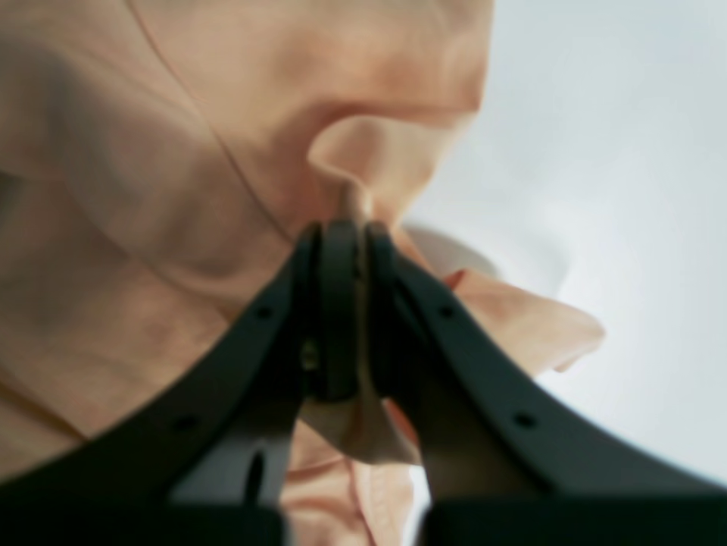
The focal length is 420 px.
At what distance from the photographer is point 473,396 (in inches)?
2.49

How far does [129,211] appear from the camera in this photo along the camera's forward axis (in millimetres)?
139

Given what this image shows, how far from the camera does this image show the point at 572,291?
21.2 cm

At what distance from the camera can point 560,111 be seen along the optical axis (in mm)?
186

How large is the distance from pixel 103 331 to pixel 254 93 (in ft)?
0.333

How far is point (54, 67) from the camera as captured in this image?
0.127 meters

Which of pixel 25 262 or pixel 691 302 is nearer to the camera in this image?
pixel 25 262

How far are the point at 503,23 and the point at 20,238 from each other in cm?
20.1

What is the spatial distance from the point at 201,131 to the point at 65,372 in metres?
0.102

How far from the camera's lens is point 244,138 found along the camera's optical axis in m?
0.145

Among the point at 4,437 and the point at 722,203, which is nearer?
the point at 4,437

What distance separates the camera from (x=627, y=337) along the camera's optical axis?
224mm

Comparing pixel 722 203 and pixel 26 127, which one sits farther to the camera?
pixel 722 203

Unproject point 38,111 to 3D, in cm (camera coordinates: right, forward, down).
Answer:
(-10.5, 13.1, -5.2)

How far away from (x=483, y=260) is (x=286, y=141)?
10.8cm

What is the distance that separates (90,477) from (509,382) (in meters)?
0.059

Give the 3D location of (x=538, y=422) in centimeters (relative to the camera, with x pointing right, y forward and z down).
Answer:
(2.5, 5.9, 2.1)

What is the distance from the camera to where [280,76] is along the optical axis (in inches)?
5.66

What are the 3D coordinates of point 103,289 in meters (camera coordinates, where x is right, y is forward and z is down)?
(-0.093, 0.147, 0.006)

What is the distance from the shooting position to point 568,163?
0.632 feet

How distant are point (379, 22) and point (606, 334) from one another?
7.38 inches
